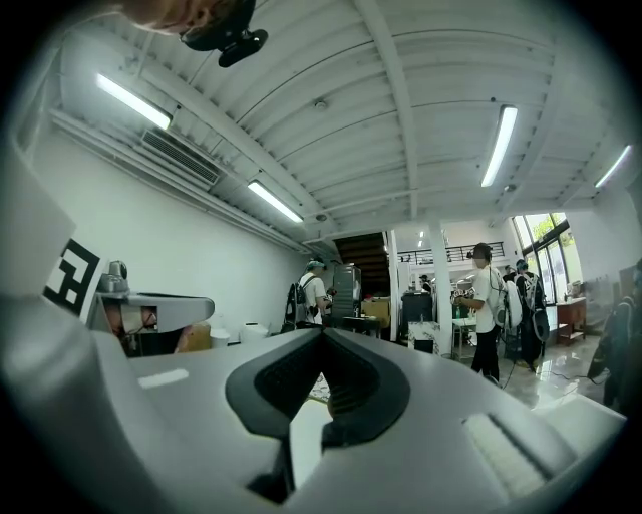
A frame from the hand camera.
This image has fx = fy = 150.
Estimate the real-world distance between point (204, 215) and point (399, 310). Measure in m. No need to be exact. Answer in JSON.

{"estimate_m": 4.3}

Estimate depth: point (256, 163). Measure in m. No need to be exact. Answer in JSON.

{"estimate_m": 1.7}

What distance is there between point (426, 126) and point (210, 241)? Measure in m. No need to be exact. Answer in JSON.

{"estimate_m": 3.7}

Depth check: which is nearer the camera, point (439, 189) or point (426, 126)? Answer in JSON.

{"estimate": "point (426, 126)"}

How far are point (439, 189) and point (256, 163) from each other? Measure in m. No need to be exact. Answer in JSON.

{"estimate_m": 2.6}

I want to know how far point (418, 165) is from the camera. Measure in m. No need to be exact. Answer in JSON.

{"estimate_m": 1.7}

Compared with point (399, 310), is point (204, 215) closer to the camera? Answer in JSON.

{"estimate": true}

